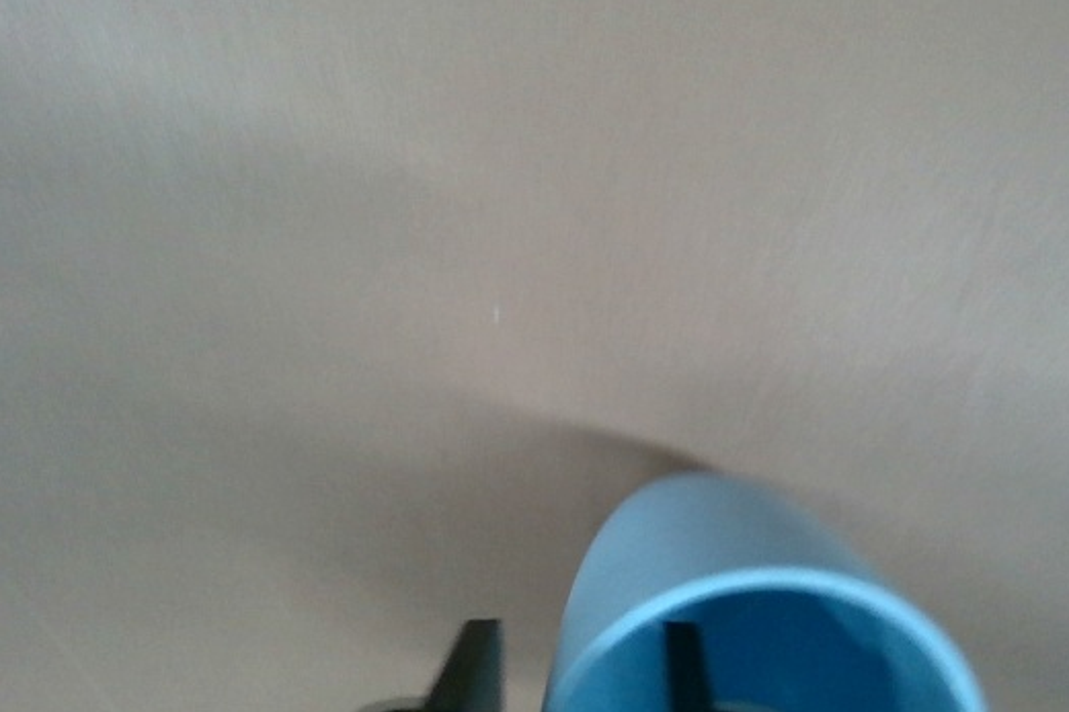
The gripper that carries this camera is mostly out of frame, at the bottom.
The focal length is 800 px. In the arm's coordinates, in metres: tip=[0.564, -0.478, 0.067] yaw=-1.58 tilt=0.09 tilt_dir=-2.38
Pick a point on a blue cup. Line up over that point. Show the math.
Blue cup: pixel (819, 655)
Going straight down, the gripper lands at: (578, 699)
Gap right in the picture ≈ 0.055 m
Gap up in the picture ≈ 0.001 m
Picture right, in the arm's axes = (cos(yaw), sin(yaw)) = (cos(-1.58), sin(-1.58)) = (-0.009, -1.000)
Picture up, in the arm's axes = (-sin(yaw), cos(yaw)) = (1.000, -0.009)
Move = gap right * picture right + gap up * picture up = 0.055 * (-0.009, -1.000) + 0.001 * (1.000, -0.009) = (0.001, -0.055) m
Target = tip + move = (0.564, -0.478) + (0.001, -0.055) = (0.565, -0.533) m
Distance to move = sqrt(0.001^2 + (-0.055)^2) = 0.055 m
Lined up before the move (within 0.02 m)? 0.055 >= 0.02, so no
